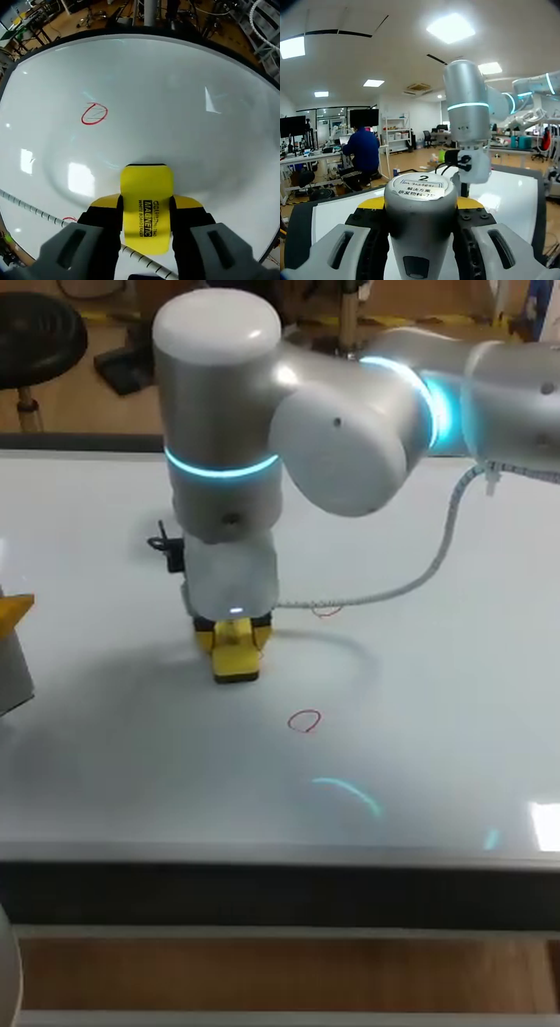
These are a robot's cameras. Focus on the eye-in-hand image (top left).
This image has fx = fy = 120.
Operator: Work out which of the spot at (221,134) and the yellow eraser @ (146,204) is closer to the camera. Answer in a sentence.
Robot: It's the yellow eraser @ (146,204).
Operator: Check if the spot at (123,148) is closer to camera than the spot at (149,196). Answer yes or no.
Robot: No.
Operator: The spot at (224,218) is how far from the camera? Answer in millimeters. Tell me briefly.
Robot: Close to 118 mm.
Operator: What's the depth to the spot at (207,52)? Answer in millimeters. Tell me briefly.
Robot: Somewhere near 146 mm.
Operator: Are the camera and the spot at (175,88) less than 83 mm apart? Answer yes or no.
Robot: No.
